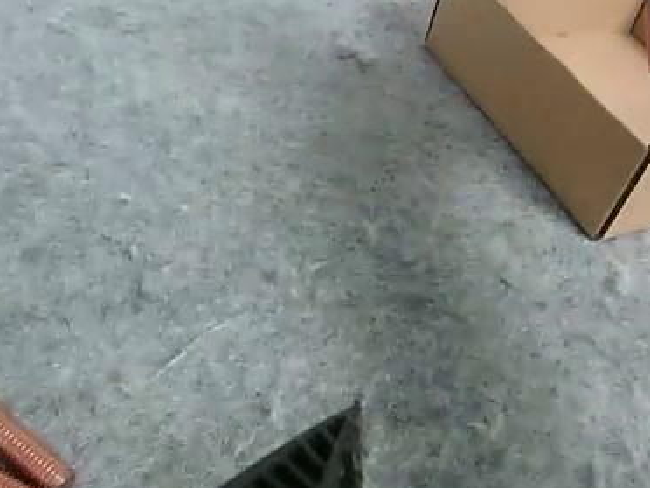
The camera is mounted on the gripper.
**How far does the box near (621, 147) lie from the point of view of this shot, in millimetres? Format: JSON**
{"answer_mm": 314}

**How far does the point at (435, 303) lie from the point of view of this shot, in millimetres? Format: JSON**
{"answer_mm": 292}

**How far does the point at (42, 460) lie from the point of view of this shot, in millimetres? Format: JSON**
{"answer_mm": 215}

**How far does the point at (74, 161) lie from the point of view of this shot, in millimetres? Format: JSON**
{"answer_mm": 311}

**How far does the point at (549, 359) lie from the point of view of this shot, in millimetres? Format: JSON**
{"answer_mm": 282}

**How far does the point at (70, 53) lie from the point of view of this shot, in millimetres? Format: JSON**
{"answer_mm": 359}

